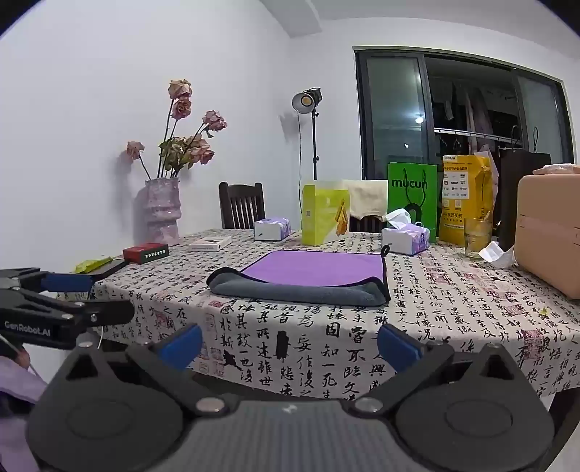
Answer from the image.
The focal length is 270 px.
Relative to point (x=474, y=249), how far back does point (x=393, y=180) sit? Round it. 9 inches.
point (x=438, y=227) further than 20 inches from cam Yes.
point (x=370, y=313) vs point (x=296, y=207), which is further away Point (x=296, y=207).
